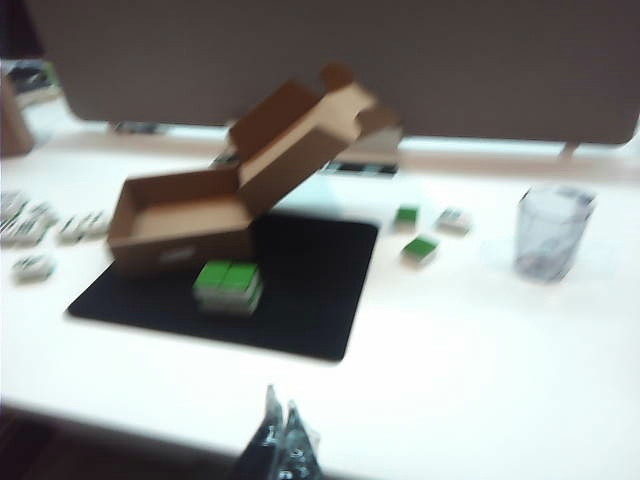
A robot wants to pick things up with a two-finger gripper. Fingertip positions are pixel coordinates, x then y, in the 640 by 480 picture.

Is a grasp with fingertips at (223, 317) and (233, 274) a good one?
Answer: Yes

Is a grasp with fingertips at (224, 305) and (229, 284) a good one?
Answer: No

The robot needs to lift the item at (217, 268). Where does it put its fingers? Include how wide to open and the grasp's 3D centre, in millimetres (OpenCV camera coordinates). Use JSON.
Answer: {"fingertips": [[195, 304], [267, 288]], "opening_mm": 90, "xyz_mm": [-117, 72, 566]}

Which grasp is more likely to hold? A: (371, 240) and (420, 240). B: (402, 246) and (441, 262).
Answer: B

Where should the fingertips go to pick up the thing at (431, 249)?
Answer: [[393, 255], [445, 256]]

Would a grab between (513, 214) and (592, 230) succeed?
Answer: Yes

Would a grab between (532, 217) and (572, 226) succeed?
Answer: No

